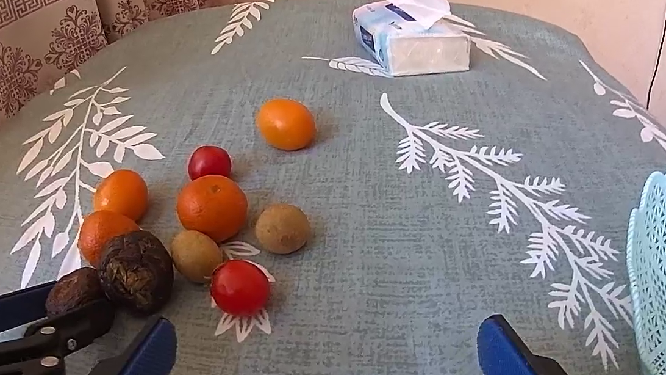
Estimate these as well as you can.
[request] Calculate the distance from the red tomato near (240,287) to the tissue pack near (406,47).
[a] 21.4 inches [b] 41.5 inches [c] 80.4 inches [d] 11.0 inches
[reply] d
[request] Teleop here, how wide is the red tomato near (240,287) so I can set the jaws?
[a] 0.6 inches [b] 1.1 inches
[reply] b
[request] What is the distance between the camera and the tissue pack near (406,47)?
[a] 4.5 inches [b] 22.1 inches [c] 13.0 inches [d] 7.6 inches
[reply] c
[request] what depth is the red tomato near (240,287) at
[a] 6.5 inches [b] 13.3 inches [c] 3.1 inches [d] 27.5 inches
[reply] a
